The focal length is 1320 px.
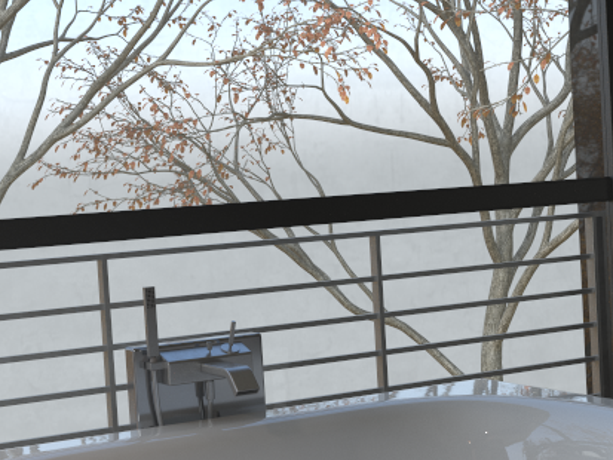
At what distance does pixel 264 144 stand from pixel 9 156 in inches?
47.7

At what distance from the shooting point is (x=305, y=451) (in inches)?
139

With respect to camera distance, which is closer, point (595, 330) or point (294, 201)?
point (294, 201)

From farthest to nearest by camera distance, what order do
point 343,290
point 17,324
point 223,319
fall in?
1. point 343,290
2. point 223,319
3. point 17,324

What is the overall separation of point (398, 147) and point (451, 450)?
2.94 m

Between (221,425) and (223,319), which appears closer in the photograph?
(221,425)

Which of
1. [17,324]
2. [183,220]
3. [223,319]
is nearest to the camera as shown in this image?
[183,220]

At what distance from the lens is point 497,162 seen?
66.2 ft

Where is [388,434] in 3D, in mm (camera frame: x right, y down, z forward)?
(223, 563, 3651)

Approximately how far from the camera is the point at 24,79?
17.9 feet

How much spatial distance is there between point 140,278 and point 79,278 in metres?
0.26

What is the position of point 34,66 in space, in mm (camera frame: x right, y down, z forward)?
(-1160, -701, 5564)

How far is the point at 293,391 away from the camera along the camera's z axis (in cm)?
592

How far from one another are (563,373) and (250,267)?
2.00 meters

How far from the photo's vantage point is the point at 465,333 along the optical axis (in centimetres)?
661

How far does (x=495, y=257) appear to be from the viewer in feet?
64.5

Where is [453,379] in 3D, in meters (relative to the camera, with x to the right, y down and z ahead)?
(0.90, 0.92, 8.24)

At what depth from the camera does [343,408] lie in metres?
3.67

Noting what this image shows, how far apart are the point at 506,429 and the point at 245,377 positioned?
741mm

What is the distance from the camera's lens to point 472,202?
480 cm

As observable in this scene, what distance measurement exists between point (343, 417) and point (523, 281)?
16.7m

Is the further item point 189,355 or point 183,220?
point 183,220

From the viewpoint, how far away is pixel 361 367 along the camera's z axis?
616 centimetres
